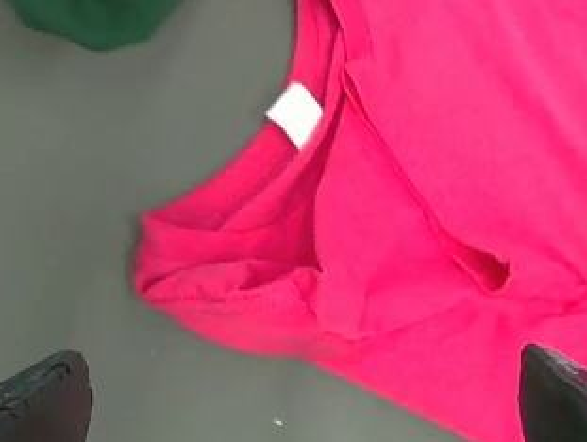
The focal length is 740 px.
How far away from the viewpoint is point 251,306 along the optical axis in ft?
1.077

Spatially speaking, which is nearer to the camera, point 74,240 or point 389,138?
point 74,240

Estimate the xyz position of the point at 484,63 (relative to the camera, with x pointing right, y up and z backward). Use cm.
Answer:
(11.4, 9.4, -44.8)

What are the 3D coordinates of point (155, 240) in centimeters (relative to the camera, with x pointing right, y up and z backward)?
(-6.4, -1.0, -34.6)

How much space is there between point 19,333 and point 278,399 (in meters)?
0.124

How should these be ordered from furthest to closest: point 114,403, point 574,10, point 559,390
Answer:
point 574,10, point 114,403, point 559,390

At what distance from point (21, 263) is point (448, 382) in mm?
216

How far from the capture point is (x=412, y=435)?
36.4cm

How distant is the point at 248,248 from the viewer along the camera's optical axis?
1.190ft

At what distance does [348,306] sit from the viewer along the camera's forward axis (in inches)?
13.11

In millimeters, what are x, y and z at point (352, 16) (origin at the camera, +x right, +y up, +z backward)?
(33, 114, -421)

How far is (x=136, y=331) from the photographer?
0.345m

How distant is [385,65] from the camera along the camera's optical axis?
429 mm

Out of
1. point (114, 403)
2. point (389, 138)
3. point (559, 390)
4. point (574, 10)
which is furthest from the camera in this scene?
point (574, 10)

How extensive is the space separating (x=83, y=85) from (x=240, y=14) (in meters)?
0.097

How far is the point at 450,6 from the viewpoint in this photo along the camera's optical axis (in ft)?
1.489

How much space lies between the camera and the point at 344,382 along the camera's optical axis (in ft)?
1.193

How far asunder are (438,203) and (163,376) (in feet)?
0.572

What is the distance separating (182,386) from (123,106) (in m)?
0.145

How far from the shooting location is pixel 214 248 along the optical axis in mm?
354

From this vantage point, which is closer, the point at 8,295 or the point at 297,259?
the point at 8,295

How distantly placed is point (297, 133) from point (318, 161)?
0.019 meters
